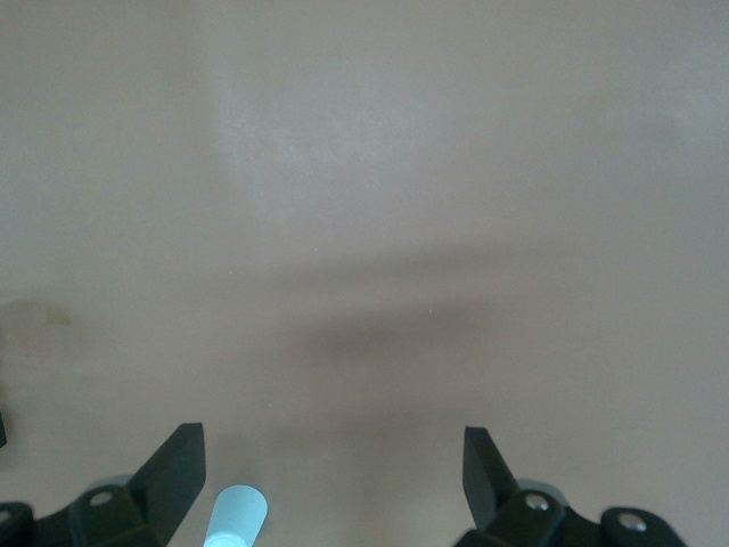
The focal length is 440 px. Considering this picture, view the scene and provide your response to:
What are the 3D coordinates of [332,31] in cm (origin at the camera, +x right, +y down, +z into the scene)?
(-4.2, -29.1, 52.2)

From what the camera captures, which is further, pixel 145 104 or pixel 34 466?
pixel 34 466

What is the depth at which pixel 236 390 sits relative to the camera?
605 millimetres

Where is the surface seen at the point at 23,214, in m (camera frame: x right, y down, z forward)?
(-0.437, -0.077, 0.554)

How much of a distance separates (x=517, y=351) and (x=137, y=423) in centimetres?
53.7

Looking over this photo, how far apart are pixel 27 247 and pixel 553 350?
707mm

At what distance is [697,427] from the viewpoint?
0.630m

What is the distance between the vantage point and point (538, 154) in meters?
0.554

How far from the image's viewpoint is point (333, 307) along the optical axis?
585 millimetres

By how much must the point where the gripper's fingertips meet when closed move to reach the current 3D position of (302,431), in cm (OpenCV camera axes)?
(-8.0, 16.0, 45.4)

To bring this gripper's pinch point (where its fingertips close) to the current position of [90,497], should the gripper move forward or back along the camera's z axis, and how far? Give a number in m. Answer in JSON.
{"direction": "back", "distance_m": 0.058}

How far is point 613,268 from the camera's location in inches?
22.97

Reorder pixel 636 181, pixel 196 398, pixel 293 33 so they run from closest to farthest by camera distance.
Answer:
pixel 293 33, pixel 636 181, pixel 196 398

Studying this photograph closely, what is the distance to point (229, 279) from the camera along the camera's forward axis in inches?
22.65

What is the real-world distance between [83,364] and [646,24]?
84.0cm

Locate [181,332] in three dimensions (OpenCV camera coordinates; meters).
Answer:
(-0.248, 0.076, 0.587)

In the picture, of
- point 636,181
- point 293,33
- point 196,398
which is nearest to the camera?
point 293,33

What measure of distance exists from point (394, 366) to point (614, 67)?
1.536 feet

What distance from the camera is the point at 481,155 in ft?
1.814

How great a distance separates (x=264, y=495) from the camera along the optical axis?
25.05 inches

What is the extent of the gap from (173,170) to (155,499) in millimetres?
506

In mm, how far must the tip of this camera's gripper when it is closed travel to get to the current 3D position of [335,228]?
420

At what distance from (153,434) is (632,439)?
684mm

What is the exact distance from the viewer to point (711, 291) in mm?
592

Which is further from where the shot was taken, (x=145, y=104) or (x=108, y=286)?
(x=108, y=286)

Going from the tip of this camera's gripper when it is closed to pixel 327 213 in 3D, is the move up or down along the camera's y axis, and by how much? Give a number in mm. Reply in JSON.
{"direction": "up", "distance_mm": 138}

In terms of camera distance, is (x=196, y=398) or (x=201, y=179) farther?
(x=196, y=398)
